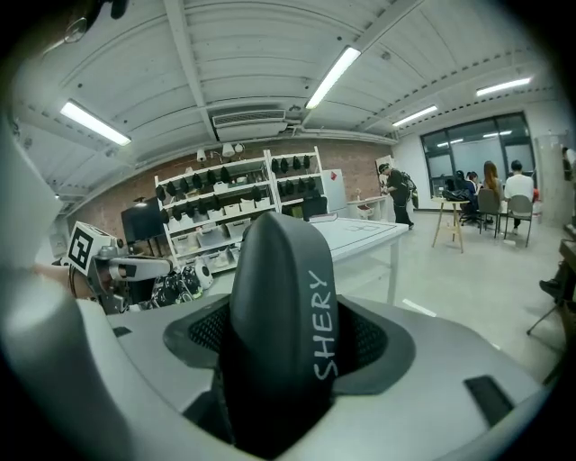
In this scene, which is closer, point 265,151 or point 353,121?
point 265,151

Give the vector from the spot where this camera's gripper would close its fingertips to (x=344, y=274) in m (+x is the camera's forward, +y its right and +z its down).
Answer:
(0.553, 0.297, 0.181)

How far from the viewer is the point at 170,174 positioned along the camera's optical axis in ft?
7.495

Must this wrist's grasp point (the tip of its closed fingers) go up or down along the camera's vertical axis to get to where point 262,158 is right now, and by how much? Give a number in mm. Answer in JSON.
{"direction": "up", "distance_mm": 1291}

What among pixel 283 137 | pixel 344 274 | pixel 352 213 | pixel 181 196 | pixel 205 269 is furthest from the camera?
pixel 352 213

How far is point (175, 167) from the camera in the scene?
2.306 metres

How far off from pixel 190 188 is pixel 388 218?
4.761 m

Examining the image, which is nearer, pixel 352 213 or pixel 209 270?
pixel 209 270

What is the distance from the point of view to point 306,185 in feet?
7.988

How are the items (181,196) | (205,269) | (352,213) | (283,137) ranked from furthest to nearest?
1. (352,213)
2. (283,137)
3. (181,196)
4. (205,269)

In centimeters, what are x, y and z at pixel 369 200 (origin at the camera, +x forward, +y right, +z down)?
(310.5, 204.6, -72.7)

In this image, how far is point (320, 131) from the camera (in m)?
2.734

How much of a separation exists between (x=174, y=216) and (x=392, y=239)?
270.9 centimetres

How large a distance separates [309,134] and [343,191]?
5.114 feet

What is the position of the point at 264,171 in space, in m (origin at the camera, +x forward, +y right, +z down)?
(2.656, -0.499, -1.187)

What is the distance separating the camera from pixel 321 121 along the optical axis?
2865 millimetres

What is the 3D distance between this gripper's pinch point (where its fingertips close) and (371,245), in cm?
50.3

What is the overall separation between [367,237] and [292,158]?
2.295 metres

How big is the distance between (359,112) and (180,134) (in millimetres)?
4049

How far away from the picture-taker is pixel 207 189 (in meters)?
2.165

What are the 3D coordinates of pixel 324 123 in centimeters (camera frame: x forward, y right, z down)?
(301.5, 95.4, -279.0)

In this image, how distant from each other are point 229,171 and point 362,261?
253.0cm

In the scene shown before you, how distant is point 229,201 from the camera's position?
8.228 ft

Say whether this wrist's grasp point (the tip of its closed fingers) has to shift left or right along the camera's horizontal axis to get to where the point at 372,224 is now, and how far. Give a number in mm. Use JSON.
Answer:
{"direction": "right", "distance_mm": 486}

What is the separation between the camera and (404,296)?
1.052 m

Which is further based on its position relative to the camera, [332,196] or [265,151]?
[332,196]

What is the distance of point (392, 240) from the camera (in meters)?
0.532
